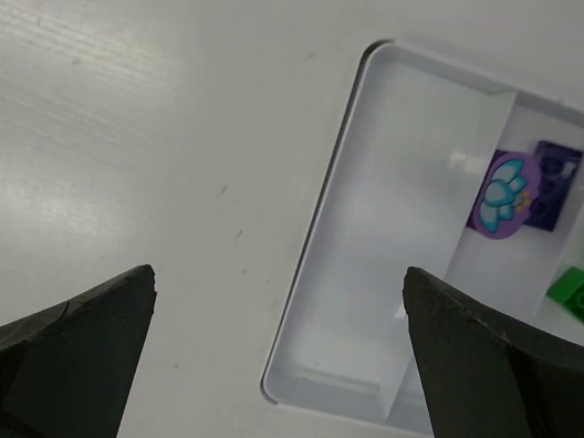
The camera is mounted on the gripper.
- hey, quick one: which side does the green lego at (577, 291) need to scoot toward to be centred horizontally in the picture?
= left
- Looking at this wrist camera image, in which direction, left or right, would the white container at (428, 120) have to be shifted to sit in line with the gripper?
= left
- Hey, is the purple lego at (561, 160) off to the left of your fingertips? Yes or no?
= No.
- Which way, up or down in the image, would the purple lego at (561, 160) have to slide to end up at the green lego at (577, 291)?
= down
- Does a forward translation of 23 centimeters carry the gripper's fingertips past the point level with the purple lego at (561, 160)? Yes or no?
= Yes.
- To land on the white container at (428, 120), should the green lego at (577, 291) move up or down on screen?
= up
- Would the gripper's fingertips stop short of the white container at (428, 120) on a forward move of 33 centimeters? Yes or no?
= No.
